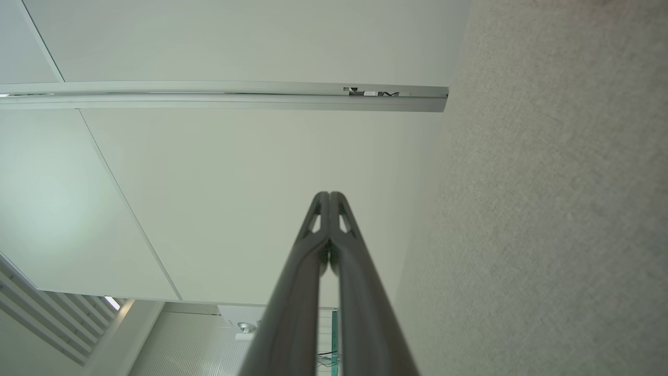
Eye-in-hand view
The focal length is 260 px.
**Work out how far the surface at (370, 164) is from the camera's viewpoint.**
~76.6 centimetres

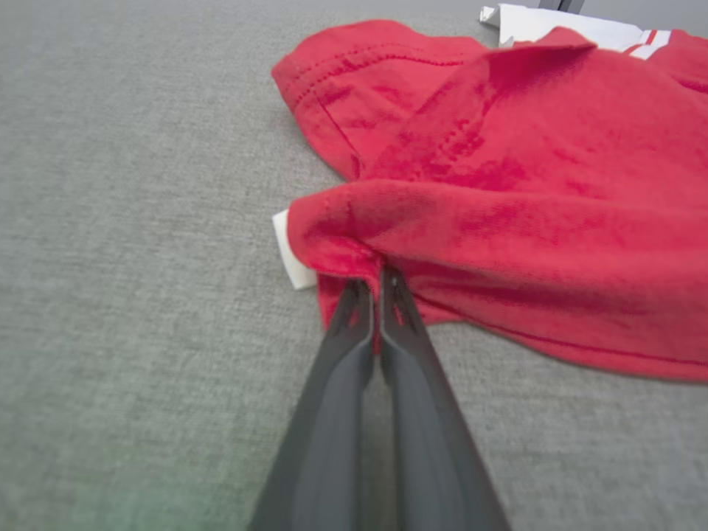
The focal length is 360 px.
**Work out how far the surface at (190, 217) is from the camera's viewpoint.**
~11.2 centimetres

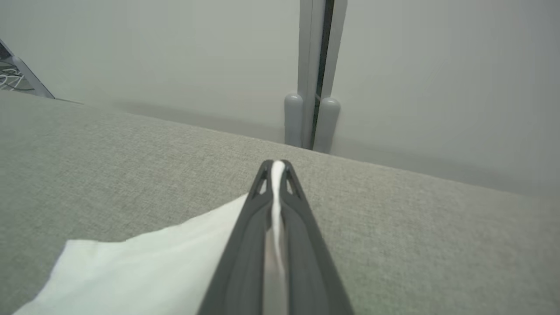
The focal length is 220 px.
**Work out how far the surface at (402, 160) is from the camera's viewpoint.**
~40.7 centimetres

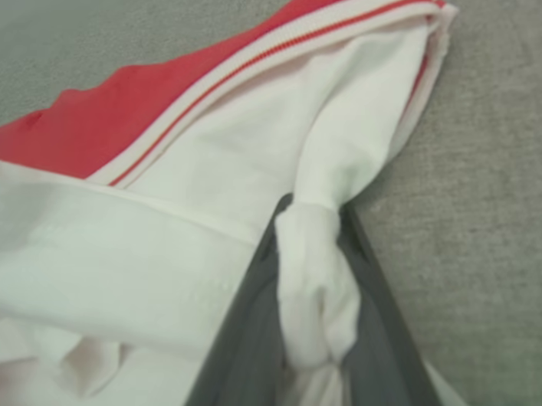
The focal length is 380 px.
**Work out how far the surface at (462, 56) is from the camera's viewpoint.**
~10.4 centimetres

